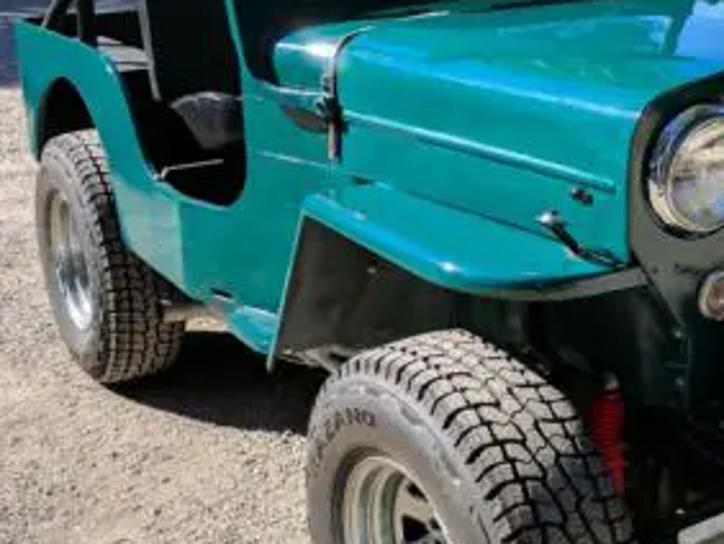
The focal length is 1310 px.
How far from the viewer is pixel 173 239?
12.8 feet

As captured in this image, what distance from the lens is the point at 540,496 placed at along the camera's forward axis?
2.34 metres

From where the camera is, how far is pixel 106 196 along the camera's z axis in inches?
176

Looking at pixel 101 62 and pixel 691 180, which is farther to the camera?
pixel 101 62

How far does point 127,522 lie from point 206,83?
1.45 meters

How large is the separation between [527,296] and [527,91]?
479 millimetres

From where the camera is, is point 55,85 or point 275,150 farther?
point 55,85

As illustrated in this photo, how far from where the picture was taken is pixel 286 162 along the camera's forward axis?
3372 mm

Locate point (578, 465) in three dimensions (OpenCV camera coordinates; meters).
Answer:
(0.39, 0.35, 2.37)

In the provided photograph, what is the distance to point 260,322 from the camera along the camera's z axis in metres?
3.58

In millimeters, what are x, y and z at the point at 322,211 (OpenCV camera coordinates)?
(-86, -135, 2939)

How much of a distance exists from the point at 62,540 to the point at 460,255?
5.76 ft

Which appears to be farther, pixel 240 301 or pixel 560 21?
pixel 240 301

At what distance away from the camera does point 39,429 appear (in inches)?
175

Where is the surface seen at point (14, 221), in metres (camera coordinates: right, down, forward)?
(-1.73, -0.26, 6.80)

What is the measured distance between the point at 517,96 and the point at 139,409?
236cm

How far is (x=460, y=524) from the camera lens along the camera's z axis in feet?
7.95

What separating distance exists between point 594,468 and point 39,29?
10.5ft

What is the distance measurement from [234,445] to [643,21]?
196 cm

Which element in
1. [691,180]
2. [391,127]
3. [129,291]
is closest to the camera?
[691,180]

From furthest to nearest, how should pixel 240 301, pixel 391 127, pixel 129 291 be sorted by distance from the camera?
pixel 129 291, pixel 240 301, pixel 391 127

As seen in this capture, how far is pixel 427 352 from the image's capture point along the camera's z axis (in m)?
2.63

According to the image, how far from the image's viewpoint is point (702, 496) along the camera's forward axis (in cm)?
281
